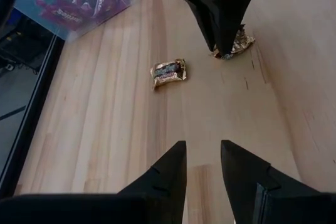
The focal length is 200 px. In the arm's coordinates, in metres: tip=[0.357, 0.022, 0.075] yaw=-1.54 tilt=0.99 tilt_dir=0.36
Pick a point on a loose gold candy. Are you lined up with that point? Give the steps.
Loose gold candy: at (169, 71)
Going straight down, the gripper lands at: (235, 182)
Error right in the image ≈ -0.057 m
Error up in the image ≈ 0.132 m
Image right, in the arm's axes = (cos(yaw), sin(yaw)) = (cos(-1.54), sin(-1.54)) = (0.031, -1.000)
Image up, in the arm's axes = (-sin(yaw), cos(yaw)) = (1.000, 0.031)
Move = error right × image right + error up × image up = -0.057 × (0.031, -1.000) + 0.132 × (1.000, 0.031) = (0.130, 0.061) m
Goal = tip + move = (0.357, 0.022) + (0.130, 0.061) = (0.487, 0.083) m
Distance to move = √(0.130² + 0.061²) = 0.144 m
Lined up (within 0.02 m)? 0.144 ≥ 0.02, so no
